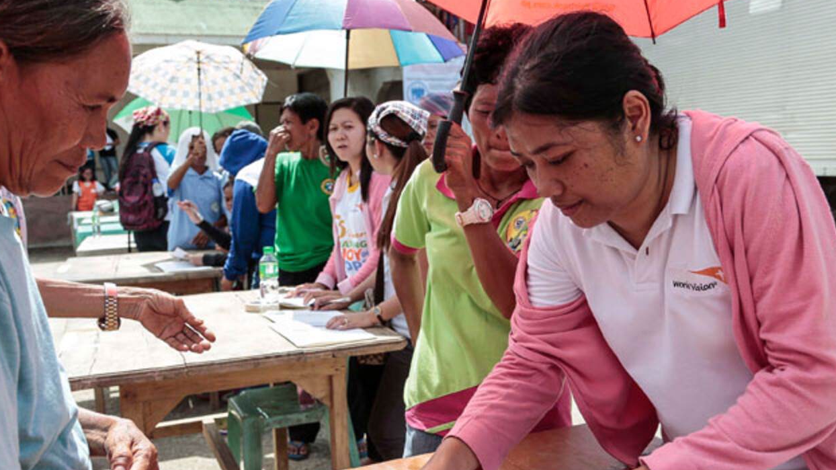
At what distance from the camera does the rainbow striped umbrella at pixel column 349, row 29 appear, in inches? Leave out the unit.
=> 154.8
